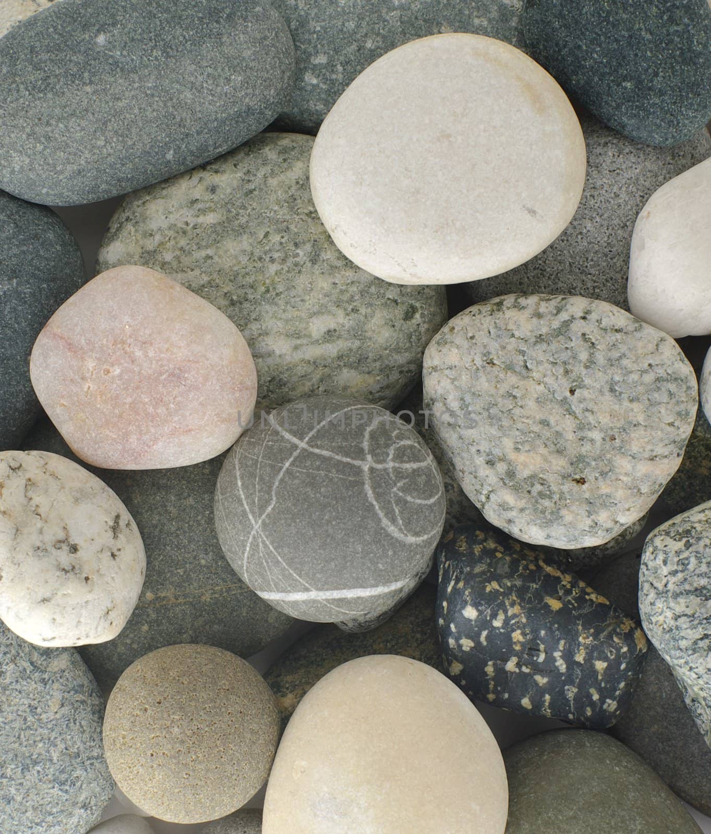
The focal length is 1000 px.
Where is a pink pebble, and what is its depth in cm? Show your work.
Location: (143, 373)
Edge pixels: (38, 336), (252, 411)
Size in pixels = √((252 - 38)² + (411 - 336)²) = 227 px
True size ≈ 3.8 cm
Distance from the camera = focal length × true size / size in pixels = 1000 × 3.8 / 227 = 16.7 cm
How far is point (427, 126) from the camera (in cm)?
16.5
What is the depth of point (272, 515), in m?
0.169
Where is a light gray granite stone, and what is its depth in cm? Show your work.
Location: (279, 276)
Edge pixels: (159, 183), (414, 379)
Size in pixels = √((414 - 159)² + (379 - 183)²) = 322 px
True size ≈ 5.9 cm
Distance from the camera = focal length × true size / size in pixels = 1000 × 5.9 / 322 = 18.3 cm
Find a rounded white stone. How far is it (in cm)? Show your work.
Location: (448, 162)
Edge pixels: (318, 207), (576, 117)
Size in pixels = √((576 - 318)² + (207 - 117)²) = 273 px
True size ≈ 4.6 cm
Distance from the camera = focal length × true size / size in pixels = 1000 × 4.6 / 273 = 16.8 cm
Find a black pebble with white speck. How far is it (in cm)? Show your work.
Location: (531, 633)
Edge pixels: (438, 561), (627, 704)
Size in pixels = √((627 - 438)² + (704 - 561)²) = 237 px
True size ≈ 4.3 cm
Distance from the camera = focal length × true size / size in pixels = 1000 × 4.3 / 237 = 18.1 cm
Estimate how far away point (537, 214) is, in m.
0.167
